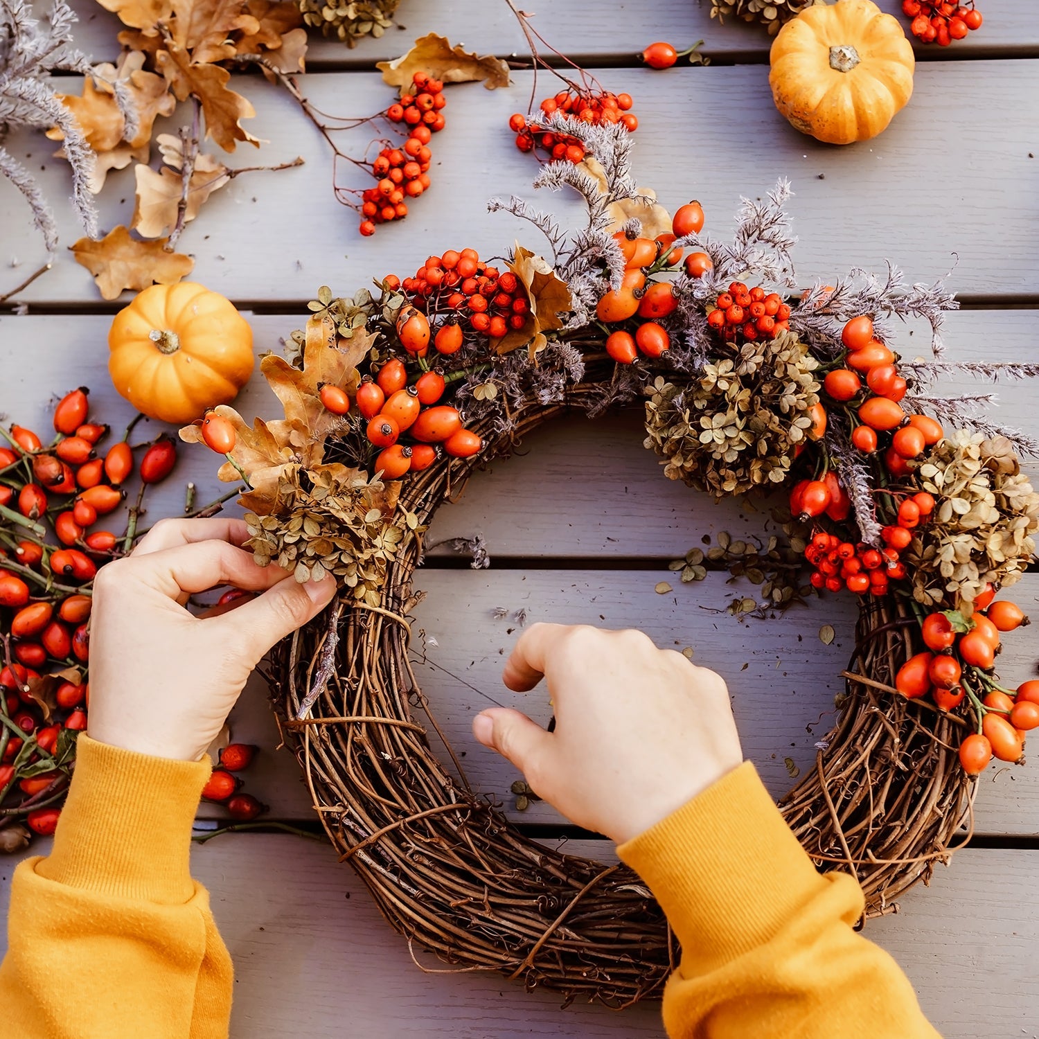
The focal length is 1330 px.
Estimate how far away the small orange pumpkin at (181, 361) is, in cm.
75.7
